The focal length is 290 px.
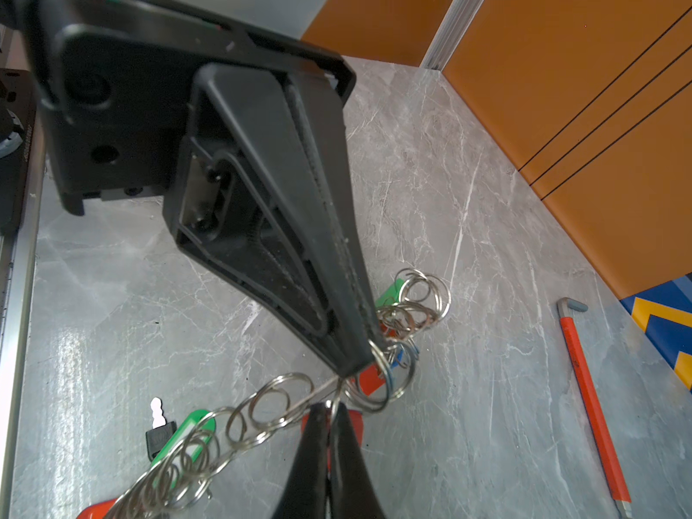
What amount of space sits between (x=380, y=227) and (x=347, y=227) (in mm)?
296

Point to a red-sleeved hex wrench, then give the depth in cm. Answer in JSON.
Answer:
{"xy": [592, 404], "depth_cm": 34.7}

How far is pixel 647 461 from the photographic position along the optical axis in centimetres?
34.9

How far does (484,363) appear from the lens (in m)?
0.332

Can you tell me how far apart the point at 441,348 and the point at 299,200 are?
28.8cm

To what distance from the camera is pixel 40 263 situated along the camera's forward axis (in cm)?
22.0

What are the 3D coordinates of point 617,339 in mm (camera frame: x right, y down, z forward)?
(376, 104, 436)

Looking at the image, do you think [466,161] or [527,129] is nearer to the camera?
[466,161]

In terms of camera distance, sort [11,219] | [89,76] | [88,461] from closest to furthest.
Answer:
[89,76]
[88,461]
[11,219]

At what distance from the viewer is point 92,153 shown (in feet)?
0.268

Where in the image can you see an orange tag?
(366, 382)

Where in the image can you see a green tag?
(390, 296)

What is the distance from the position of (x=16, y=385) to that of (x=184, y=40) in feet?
0.831

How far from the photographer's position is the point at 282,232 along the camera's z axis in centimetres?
7.8

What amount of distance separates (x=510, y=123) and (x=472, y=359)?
0.510 metres

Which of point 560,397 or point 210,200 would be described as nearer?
point 210,200

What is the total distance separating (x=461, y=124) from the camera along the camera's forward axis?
0.597 meters

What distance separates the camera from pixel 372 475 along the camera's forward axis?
23.9 cm

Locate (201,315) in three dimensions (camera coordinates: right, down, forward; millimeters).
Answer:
(-126, 45, 248)

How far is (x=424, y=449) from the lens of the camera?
0.867ft
